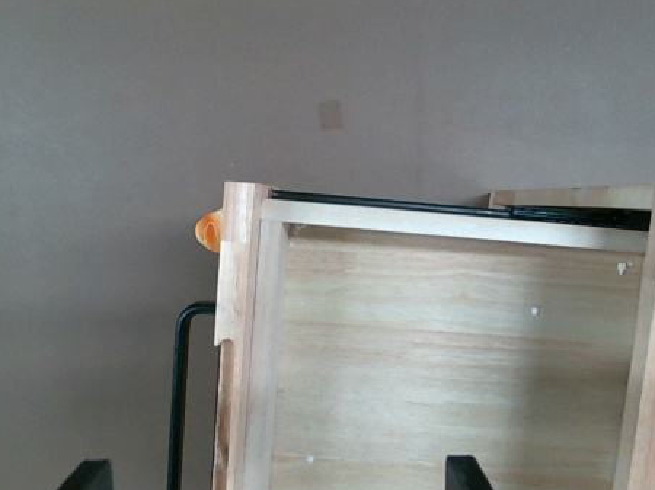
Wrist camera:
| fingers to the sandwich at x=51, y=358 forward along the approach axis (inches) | not in frame |
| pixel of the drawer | x=428, y=384 |
